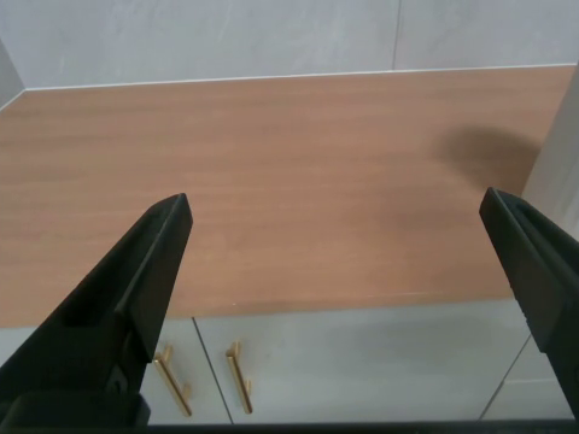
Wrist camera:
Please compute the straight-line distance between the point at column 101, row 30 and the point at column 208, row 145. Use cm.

36.7

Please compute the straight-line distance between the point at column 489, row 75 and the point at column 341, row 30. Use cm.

34.5

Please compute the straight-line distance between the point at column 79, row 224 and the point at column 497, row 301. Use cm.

49.8

